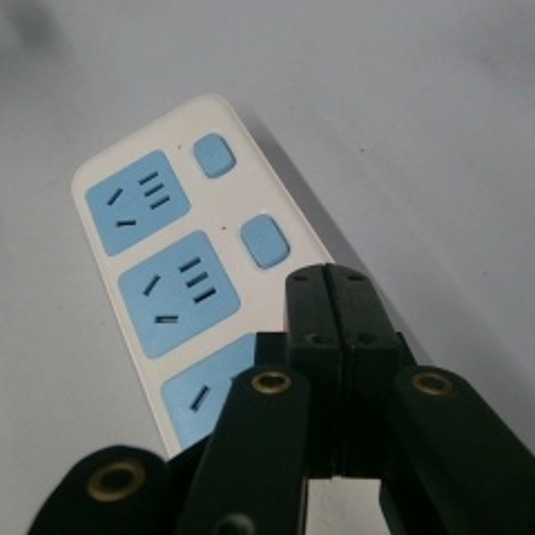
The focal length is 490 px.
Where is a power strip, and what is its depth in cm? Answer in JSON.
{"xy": [199, 232], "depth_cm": 16.5}
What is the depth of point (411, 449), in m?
0.06
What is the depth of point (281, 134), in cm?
21.1
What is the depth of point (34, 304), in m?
0.21
